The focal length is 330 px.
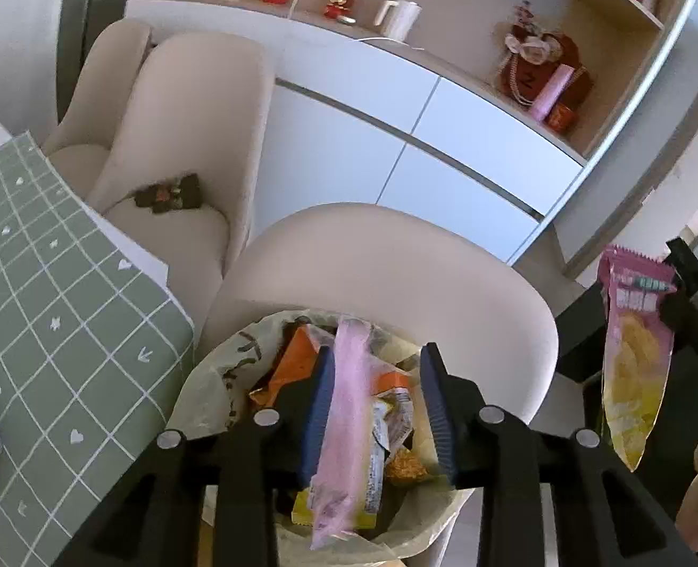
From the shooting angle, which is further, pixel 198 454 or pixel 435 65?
pixel 435 65

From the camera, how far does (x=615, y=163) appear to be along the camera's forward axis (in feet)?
5.784

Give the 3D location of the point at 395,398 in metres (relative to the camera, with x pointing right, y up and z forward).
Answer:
(0.037, -0.096, 0.261)

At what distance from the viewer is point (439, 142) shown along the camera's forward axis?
0.738 m

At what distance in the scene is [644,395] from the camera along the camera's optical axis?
11.3cm

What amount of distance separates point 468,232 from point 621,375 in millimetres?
798

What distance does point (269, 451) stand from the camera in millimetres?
69

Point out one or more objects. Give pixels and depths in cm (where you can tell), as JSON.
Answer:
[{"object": "pink-and-yellow snack bag", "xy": [633, 363], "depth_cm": 11.4}, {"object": "pale yellow bag", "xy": [208, 390], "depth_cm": 20.5}, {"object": "green checked cloth", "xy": [32, 310]}, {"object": "long pink wrapper", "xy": [343, 416]}]

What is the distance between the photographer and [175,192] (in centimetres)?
79.4

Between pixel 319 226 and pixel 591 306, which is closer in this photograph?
pixel 319 226

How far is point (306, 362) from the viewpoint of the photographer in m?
0.269

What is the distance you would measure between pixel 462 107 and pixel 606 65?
1.792 feet

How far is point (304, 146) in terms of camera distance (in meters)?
0.872

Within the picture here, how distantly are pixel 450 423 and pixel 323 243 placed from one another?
0.704 feet

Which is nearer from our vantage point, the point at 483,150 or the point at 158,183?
the point at 483,150

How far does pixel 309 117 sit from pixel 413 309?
71.7 cm

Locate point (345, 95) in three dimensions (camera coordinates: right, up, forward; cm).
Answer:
(-1.8, 48.1, 74.1)

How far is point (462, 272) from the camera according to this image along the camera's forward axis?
0.963 feet
